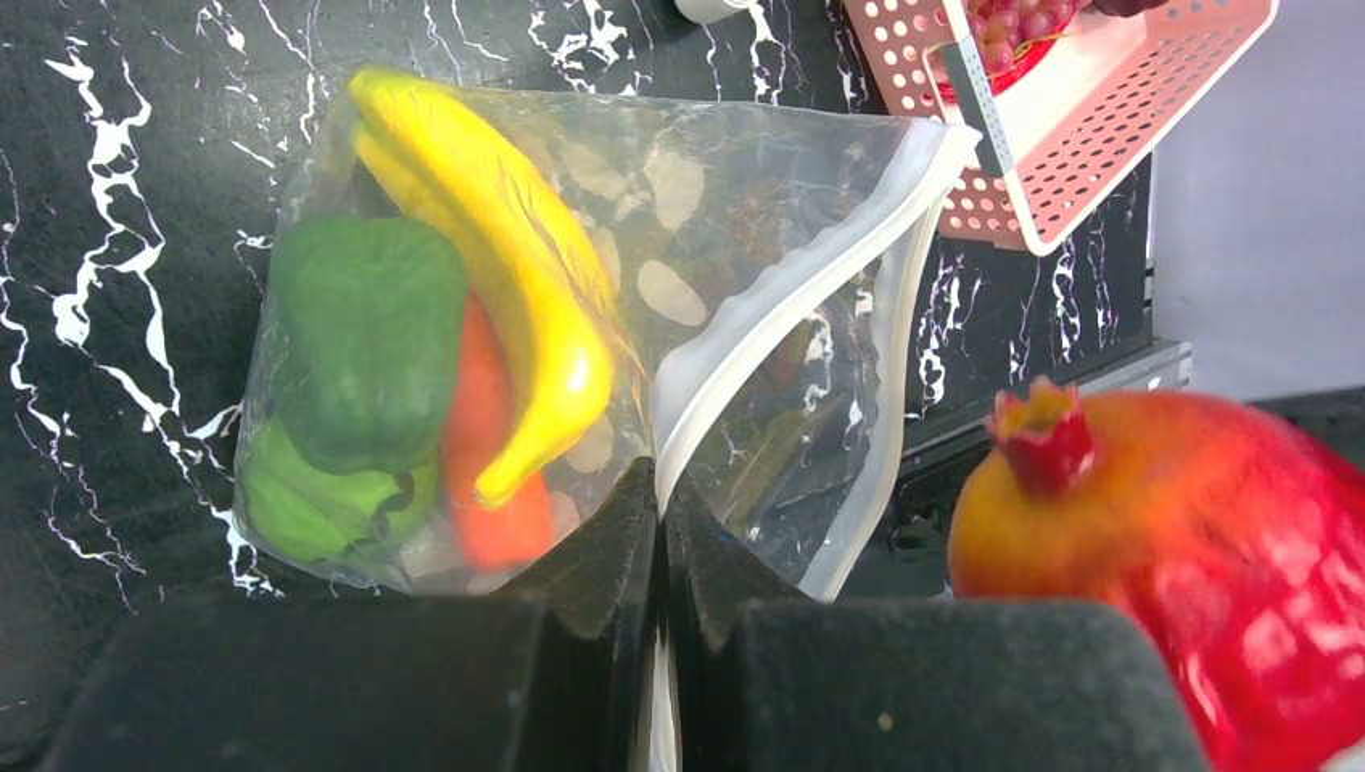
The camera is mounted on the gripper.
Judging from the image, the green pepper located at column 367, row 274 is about 8.7 cm long.
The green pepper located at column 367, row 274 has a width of 5.6 cm.
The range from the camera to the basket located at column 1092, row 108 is 51.3 cm.
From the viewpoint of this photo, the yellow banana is 24.7 cm away.
